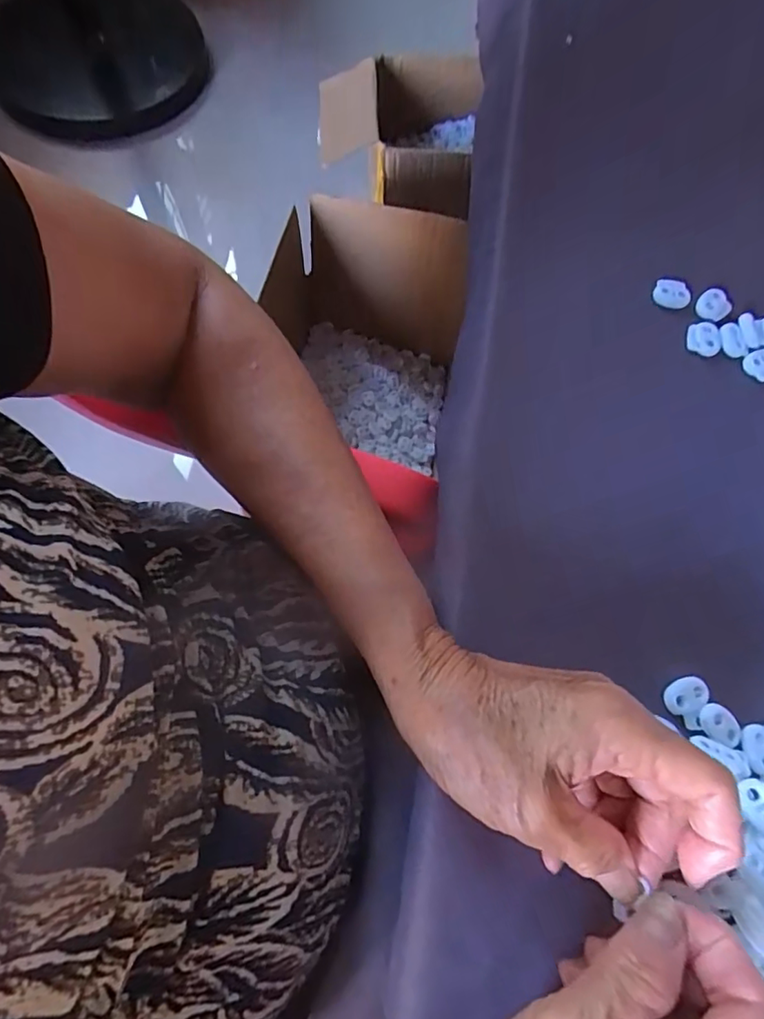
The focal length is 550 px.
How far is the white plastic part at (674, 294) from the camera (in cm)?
34.8
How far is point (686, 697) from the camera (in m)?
0.26
